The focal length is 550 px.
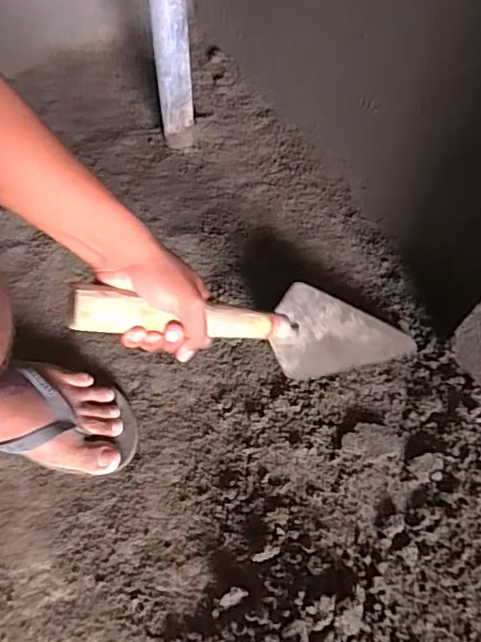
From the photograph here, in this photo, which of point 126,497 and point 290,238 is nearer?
point 126,497

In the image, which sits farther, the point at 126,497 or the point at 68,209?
the point at 126,497

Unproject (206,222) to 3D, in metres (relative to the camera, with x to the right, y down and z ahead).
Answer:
(-0.047, -0.130, 0.721)

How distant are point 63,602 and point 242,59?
29.70 inches

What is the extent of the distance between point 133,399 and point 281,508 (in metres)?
0.196

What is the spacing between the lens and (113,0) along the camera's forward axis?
81.9cm

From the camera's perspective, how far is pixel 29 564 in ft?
1.710

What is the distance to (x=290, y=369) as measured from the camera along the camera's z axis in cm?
59.8

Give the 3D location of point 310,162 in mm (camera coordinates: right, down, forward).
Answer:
(95, -220, 766)

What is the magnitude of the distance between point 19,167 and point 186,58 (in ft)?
1.194

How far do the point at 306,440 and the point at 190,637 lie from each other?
217 mm

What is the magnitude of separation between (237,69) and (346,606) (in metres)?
0.739

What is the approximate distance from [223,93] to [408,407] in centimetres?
54.0

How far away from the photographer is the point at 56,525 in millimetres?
537

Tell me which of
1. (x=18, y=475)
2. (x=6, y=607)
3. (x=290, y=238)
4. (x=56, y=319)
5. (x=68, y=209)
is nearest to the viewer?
(x=68, y=209)

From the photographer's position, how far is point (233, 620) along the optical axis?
1.603 feet

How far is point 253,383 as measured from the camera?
61.6cm

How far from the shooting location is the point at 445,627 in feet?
1.677

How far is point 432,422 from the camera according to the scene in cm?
59.1

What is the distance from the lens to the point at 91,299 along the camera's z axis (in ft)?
1.391

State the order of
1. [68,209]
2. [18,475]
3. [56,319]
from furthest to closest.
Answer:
[56,319]
[18,475]
[68,209]

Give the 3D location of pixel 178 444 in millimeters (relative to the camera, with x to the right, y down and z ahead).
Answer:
(-67, 132, 581)

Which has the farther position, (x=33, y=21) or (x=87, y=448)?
(x=33, y=21)
